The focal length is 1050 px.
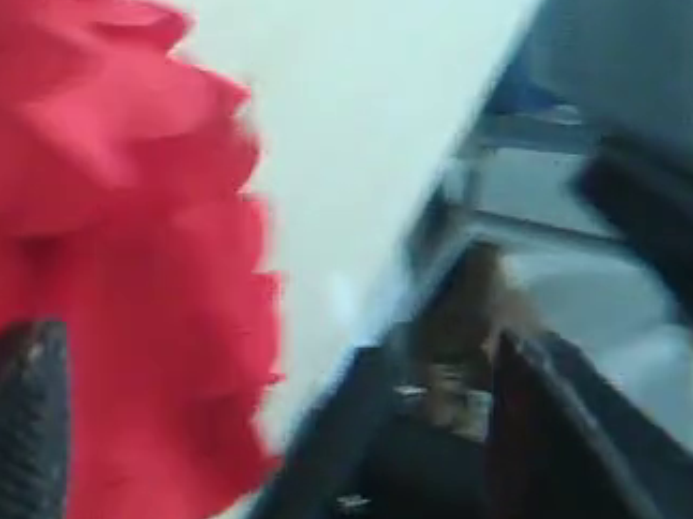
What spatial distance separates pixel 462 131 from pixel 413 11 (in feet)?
0.407

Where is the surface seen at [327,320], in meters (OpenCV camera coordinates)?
(-0.010, 0.029, 0.518)

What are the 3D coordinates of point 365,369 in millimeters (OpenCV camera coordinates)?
(9, 55, 549)

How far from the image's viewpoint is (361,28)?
19.07 inches

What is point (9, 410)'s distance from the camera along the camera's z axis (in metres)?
0.096

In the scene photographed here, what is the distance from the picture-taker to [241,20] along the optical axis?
38.5cm

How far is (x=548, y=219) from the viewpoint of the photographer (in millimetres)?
2532

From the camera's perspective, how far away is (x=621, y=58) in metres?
1.705

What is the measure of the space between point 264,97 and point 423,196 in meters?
0.206

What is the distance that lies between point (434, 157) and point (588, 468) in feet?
1.714

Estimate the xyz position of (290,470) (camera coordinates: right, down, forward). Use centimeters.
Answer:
(-2.6, 9.6, 50.3)

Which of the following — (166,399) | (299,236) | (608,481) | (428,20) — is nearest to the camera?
(608,481)

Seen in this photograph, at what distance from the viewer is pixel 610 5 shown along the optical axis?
1631mm

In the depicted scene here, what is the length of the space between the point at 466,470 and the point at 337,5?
0.745ft

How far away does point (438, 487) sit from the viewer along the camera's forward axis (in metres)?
0.517

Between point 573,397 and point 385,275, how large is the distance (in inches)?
18.61

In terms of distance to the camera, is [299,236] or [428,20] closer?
[299,236]

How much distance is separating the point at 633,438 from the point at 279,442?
415 mm

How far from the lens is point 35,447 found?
0.104m

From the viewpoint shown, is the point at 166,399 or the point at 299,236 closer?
the point at 166,399

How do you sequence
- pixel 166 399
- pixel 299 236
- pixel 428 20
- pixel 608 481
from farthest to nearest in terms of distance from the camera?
1. pixel 428 20
2. pixel 299 236
3. pixel 166 399
4. pixel 608 481

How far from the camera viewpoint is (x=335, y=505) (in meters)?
0.512
